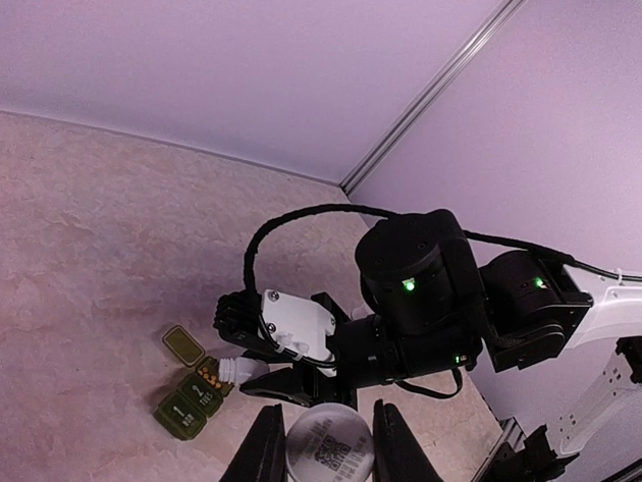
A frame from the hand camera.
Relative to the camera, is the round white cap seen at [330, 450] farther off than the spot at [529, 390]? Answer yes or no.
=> No.
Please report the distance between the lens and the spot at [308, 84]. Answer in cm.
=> 67
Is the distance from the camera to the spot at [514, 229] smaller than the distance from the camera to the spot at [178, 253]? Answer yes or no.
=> No.
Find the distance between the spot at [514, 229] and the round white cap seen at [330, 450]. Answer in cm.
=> 76
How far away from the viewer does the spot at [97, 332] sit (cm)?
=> 29
